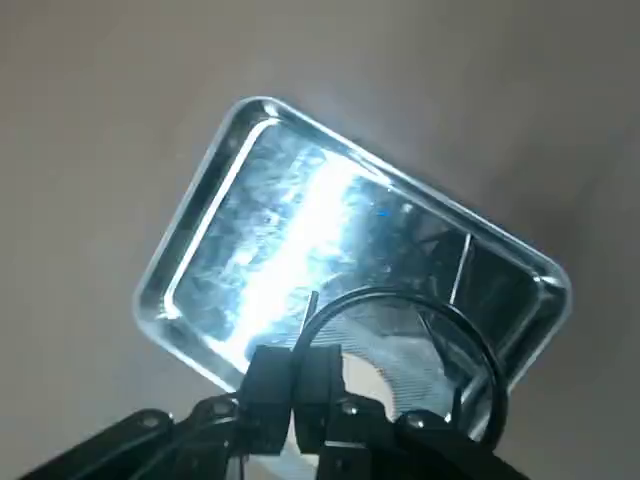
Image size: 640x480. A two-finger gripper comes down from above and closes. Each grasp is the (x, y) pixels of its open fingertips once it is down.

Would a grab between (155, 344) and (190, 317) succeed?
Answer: Yes

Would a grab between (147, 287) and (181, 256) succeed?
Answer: No

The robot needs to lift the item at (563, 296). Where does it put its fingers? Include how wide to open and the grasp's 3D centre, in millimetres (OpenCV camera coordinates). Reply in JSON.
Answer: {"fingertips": [[320, 174], [356, 109]], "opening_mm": 51, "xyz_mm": [11, -72, 274]}

